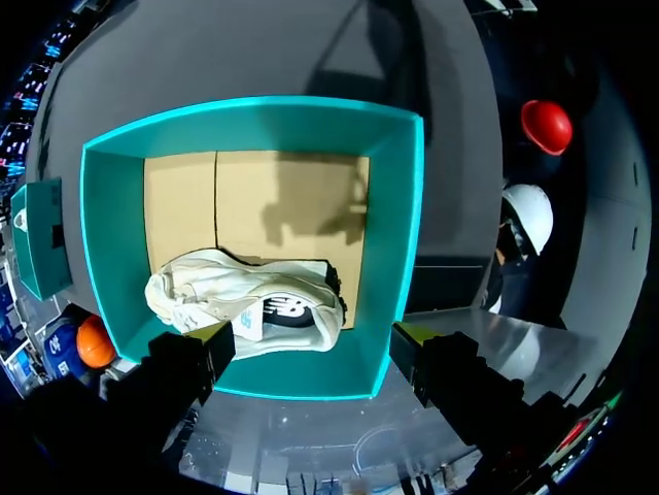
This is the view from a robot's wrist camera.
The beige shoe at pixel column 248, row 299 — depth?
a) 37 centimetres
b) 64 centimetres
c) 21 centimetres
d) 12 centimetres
c
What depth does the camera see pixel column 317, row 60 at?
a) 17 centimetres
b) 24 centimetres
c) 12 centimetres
b
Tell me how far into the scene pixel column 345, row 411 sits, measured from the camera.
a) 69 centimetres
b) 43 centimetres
b
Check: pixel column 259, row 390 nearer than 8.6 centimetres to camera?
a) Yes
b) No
b
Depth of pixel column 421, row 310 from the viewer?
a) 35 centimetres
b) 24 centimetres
a
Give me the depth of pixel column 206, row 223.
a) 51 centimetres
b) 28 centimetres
b
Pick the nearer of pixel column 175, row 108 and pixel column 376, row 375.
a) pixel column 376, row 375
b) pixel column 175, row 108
a
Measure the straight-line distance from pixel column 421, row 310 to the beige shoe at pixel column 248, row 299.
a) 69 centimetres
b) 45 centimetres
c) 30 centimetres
c
